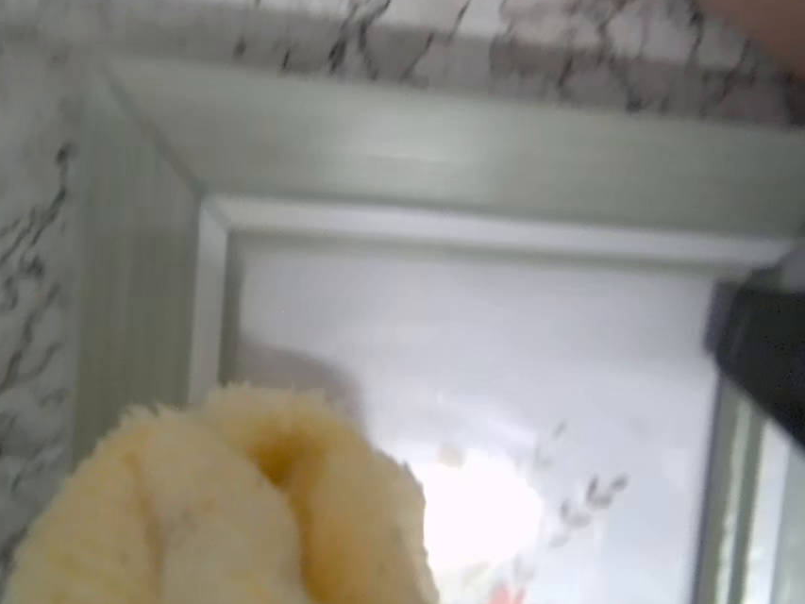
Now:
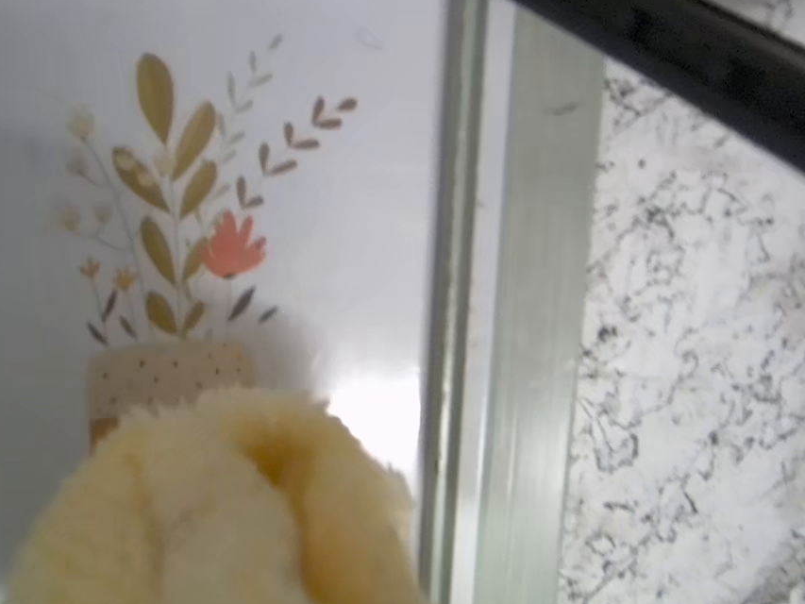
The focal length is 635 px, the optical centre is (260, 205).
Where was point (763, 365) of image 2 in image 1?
out of view
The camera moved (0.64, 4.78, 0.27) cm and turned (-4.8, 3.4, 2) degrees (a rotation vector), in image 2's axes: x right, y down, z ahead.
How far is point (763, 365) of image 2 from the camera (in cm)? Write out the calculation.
Same point in image 1: out of view, so can't triangulate
Depth ≈ 15.7 cm
